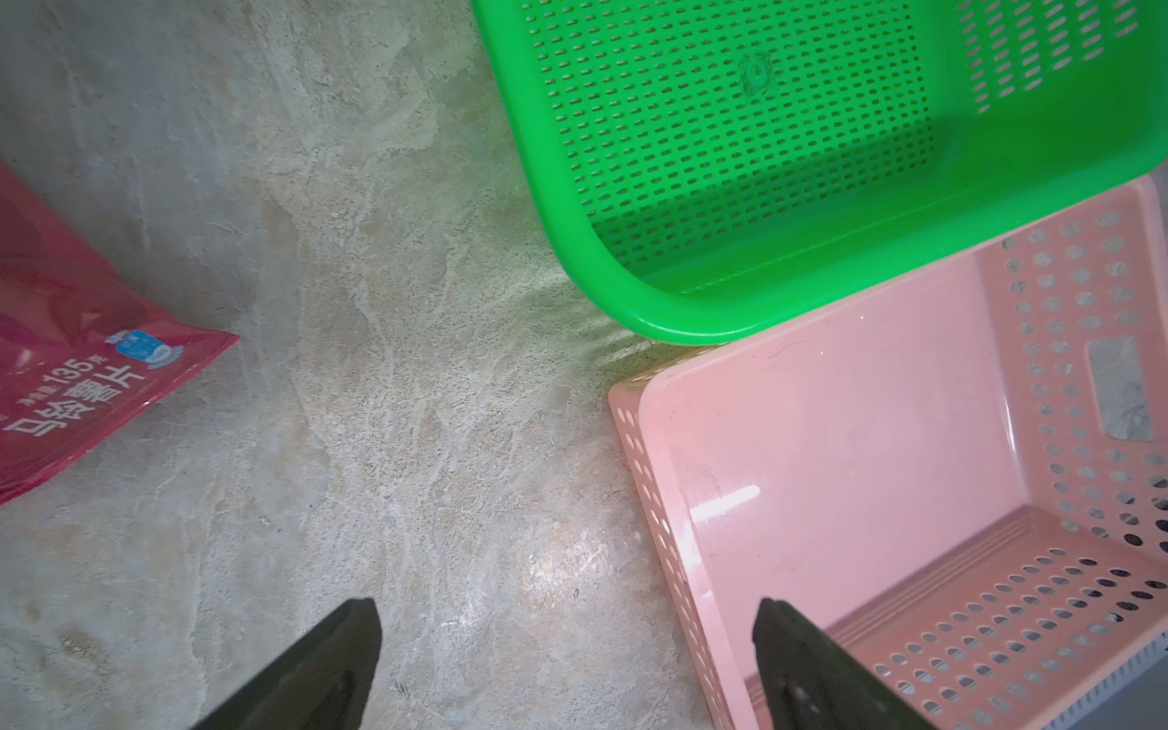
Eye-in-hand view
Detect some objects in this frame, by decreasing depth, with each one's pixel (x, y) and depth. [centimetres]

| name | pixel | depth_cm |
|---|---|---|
| pink plastic basket | [955, 469] | 30.7 |
| green plastic basket | [705, 171] | 25.4 |

